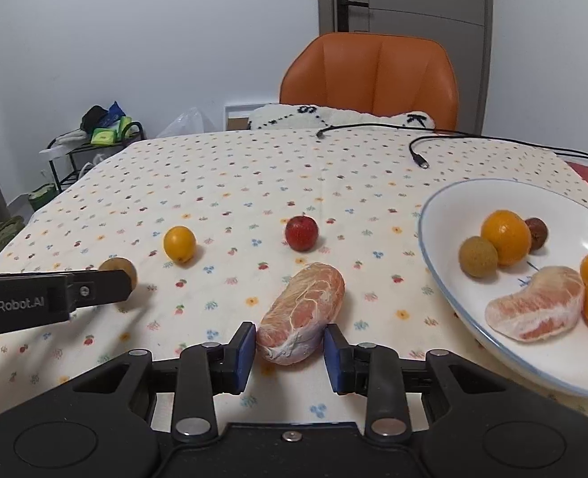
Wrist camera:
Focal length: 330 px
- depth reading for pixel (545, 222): 8.8 in
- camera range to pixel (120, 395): 2.4 in
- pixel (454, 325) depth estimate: 6.8 in
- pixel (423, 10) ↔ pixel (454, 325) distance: 66.6 in
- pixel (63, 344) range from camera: 6.6 in
